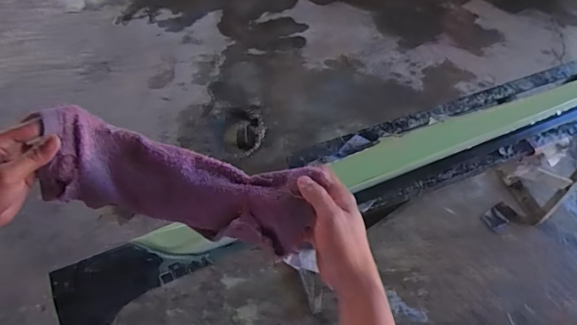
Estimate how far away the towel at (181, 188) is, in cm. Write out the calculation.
Endpoints: (38, 112), (325, 183)
True span ≈ 34.5 cm
Apparent span = √((325 - 38)² + (183 - 112)²) = 296 px
Focal length ≈ 420 px
Depth = focal length × true span / apparent span = 420 × 34.5 / 296 = 49.0 cm
